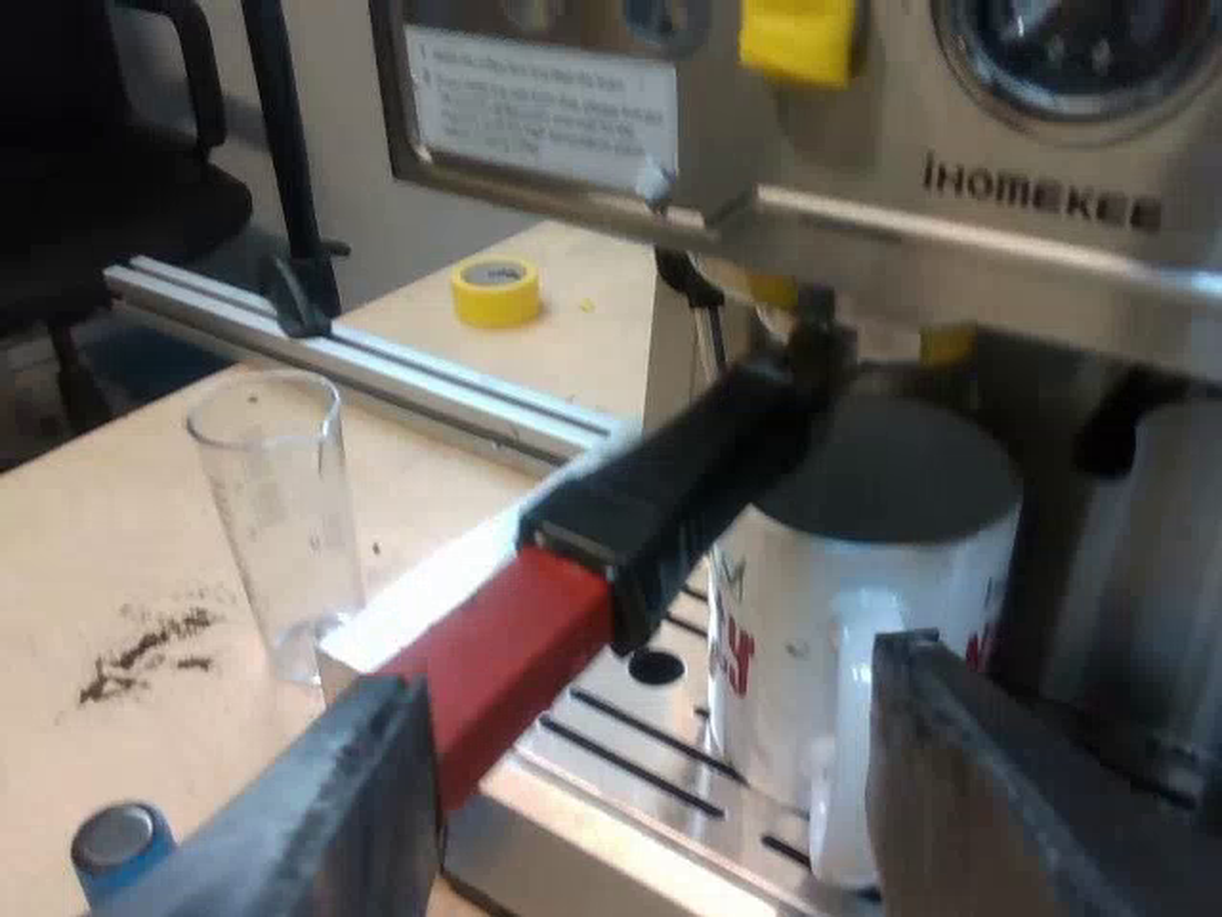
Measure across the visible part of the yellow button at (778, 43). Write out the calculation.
Actual size ~ 2.0 cm
Opposite edges: (739, 43), (852, 43)
Size in the image = 852 - 739 = 113 px
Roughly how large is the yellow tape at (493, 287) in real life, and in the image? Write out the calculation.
Actual size ~ 5.4 cm
Opposite edges: (453, 292), (539, 292)
Size in the image = 539 - 453 = 86 px
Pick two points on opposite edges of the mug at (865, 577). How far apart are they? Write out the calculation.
Actual size ~ 12.1 cm
Opposite edges: (757, 788), (950, 413)
Size in the image = sqrt((950 - 757)**2 + (788 - 413)**2) = 422 px
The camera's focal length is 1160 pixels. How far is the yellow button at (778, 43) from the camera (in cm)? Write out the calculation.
Depth = focal length * actual size / size in the image = 1160 * 2.0 / 113 = 20.5 cm
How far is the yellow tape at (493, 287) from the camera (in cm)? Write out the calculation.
Depth = focal length * actual size / size in the image = 1160 * 5.4 / 86 = 72.8 cm
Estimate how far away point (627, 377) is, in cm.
67.9
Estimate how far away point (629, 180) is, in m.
0.237
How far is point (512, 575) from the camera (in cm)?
20.0
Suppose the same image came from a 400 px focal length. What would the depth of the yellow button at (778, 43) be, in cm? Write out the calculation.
Depth = focal length * actual size / size in the image = 400 * 2.0 / 113 = 7.1 cm
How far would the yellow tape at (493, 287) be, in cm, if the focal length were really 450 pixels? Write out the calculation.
Depth = focal length * actual size / size in the image = 450 * 5.4 / 86 = 28.3 cm
